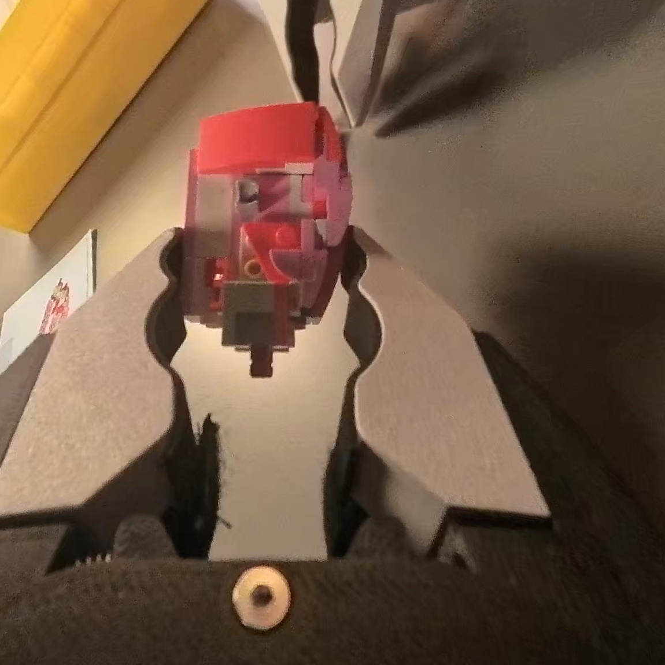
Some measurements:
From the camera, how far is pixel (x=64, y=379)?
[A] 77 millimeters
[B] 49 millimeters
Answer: A
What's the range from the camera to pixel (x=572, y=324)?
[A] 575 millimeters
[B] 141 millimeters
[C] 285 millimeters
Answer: B
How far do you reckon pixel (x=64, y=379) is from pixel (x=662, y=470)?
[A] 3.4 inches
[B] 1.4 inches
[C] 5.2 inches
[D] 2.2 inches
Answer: C
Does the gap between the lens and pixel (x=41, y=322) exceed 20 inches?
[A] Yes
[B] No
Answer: B
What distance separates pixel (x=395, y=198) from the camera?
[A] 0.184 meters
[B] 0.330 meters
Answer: A
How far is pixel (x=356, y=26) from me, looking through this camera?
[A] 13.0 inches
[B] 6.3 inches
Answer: B
